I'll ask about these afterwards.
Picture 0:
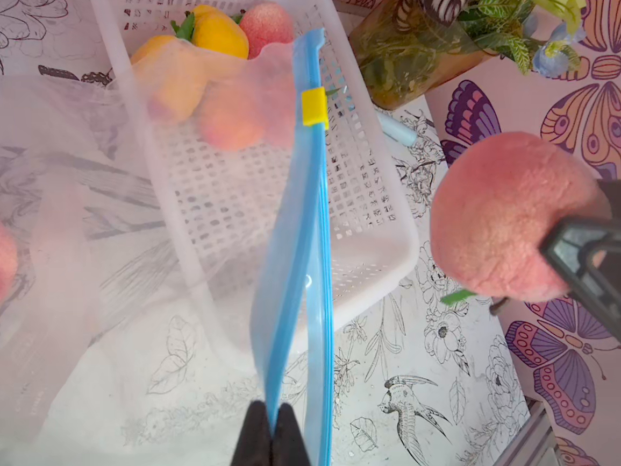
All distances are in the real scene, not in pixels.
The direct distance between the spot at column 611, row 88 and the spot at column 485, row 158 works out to 53.6 centimeters.
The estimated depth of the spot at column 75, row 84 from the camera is 31.3 centimeters.
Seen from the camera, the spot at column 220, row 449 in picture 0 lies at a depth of 33.5 centimeters.
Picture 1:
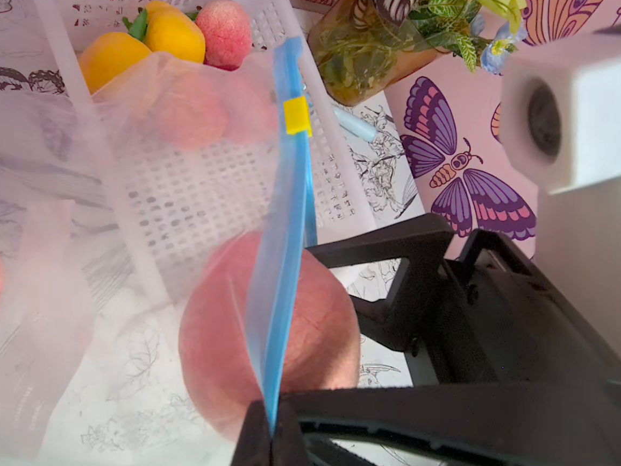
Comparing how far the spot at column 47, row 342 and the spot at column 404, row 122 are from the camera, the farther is the spot at column 404, row 122.
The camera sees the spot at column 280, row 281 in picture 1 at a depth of 10.6 centimeters.
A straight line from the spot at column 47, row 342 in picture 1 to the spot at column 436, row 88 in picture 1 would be 68.7 centimeters long.
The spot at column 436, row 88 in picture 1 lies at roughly 68.4 centimeters from the camera.
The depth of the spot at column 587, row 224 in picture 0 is 14.4 centimeters.
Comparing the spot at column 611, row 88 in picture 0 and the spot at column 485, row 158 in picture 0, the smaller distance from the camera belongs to the spot at column 485, row 158 in picture 0.
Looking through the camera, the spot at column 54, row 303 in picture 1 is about 28.0 centimeters away.
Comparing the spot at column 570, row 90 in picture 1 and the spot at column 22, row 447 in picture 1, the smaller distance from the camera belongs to the spot at column 570, row 90 in picture 1.
